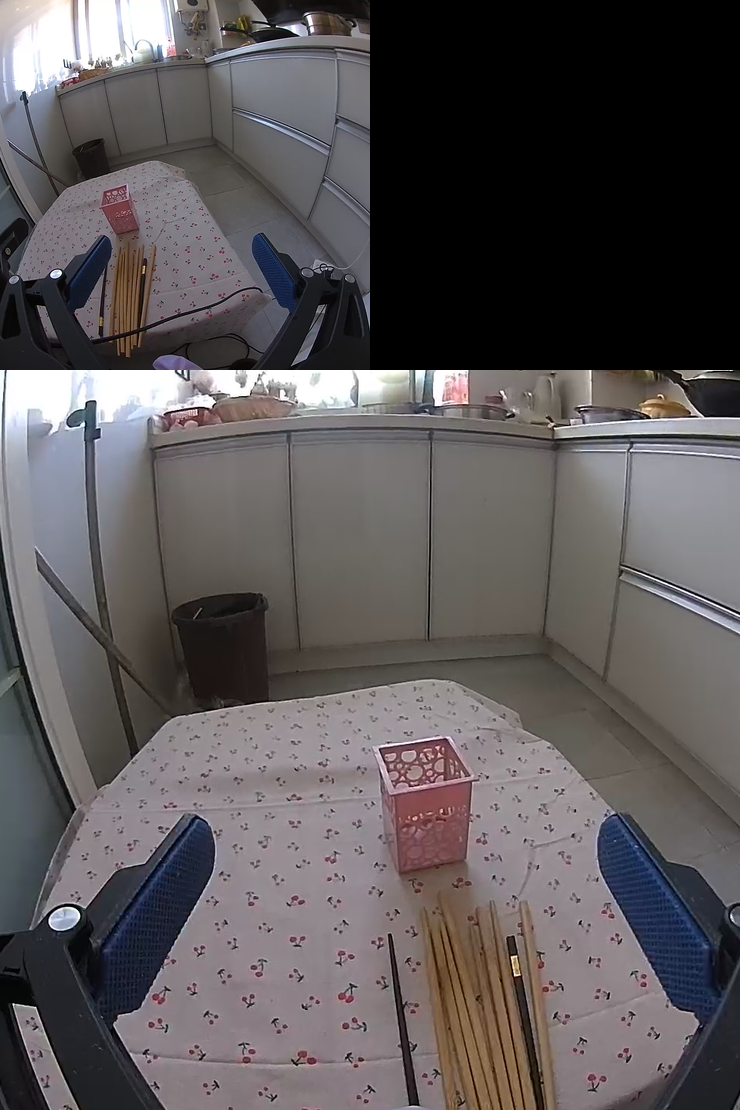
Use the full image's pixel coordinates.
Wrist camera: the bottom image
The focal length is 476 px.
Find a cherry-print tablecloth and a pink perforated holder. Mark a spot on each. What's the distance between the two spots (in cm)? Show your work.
Cherry-print tablecloth: at (270, 801), depth ≈ 51.7 cm
Pink perforated holder: at (426, 803), depth ≈ 39.4 cm
Difference across the image ≈ 17.5 cm
Depth difference = 51.7 - 39.4 = 12.3 cm
Distance = √(difference across the image² + depth difference²) = √(17.5² + 12.3²) = 21.4 cm
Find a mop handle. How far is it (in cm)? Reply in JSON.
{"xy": [102, 586], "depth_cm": 67.6}
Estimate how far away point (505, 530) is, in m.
1.398
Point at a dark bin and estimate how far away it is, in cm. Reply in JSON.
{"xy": [223, 647], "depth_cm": 109.5}
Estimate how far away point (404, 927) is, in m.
0.368
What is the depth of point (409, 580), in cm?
141.0
